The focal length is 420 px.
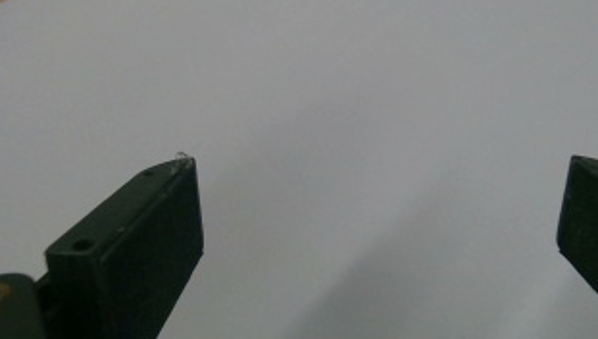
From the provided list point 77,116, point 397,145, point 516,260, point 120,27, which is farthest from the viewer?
point 120,27

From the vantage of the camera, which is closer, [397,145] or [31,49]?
[397,145]

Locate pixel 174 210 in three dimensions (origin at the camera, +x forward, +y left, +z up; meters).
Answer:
(0.087, 0.025, -0.008)

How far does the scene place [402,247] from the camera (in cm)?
15.6

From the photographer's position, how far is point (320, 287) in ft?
0.51

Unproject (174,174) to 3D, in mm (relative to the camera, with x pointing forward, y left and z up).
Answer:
(90, 26, -1)

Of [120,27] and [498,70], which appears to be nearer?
[498,70]

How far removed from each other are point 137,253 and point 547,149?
0.16 metres

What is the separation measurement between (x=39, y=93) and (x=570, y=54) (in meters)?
0.29

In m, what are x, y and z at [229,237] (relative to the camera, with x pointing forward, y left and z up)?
(0.174, 0.028, -0.028)

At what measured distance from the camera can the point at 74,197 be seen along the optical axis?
0.20 m

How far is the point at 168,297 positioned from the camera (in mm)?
86

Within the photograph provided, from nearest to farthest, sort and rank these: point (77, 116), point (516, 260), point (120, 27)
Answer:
point (516, 260) → point (77, 116) → point (120, 27)

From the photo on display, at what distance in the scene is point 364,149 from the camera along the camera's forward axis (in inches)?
7.29

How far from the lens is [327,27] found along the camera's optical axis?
236mm

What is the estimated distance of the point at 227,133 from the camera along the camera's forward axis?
0.21 meters

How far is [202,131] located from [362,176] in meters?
0.08

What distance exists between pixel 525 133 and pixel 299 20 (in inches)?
5.64

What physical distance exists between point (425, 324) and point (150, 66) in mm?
202

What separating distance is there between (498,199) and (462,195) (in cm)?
1.4

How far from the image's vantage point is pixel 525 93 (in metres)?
0.18

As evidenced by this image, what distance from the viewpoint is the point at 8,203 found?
0.21 m

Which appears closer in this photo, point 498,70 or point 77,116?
point 498,70
